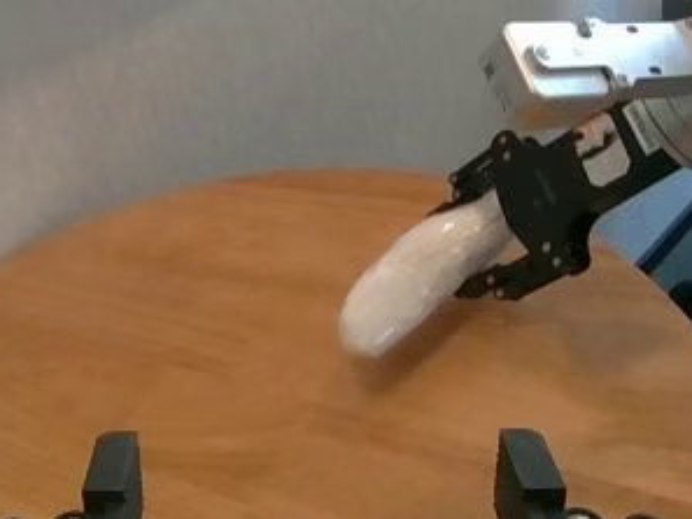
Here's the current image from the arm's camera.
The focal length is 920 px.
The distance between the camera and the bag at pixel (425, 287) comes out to 21 in.
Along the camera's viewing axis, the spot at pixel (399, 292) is 20 in out.
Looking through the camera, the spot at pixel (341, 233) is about 26 in away.
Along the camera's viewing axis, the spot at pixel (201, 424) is 21 in out.
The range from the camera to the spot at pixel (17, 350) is 25 in.
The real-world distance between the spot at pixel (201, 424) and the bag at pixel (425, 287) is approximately 6 in.
